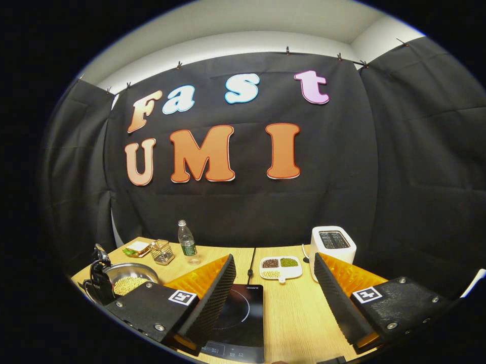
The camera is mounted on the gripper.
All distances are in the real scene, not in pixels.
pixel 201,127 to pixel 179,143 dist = 154mm.
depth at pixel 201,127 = 778mm.
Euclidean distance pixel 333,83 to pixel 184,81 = 897mm.
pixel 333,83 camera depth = 664mm.
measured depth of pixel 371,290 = 48mm.
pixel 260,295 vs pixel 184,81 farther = Pixel 184,81.
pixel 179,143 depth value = 796mm.
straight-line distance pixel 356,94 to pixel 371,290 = 1073mm.
